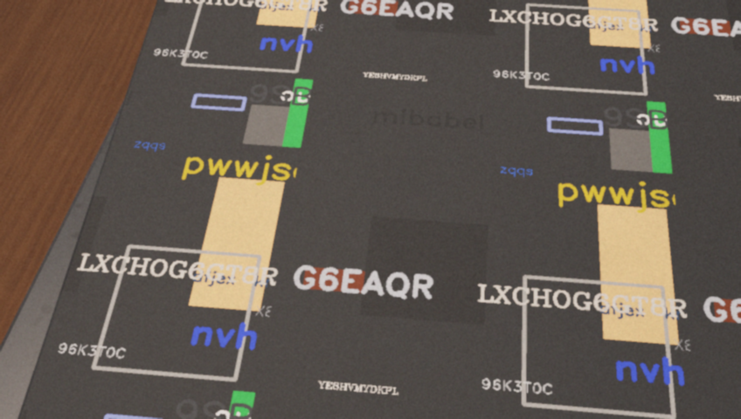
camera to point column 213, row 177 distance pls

Around 219 mm.

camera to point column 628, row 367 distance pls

Around 191 mm.

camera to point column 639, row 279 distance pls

Around 203 mm.

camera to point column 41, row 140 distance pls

Around 1362 mm.

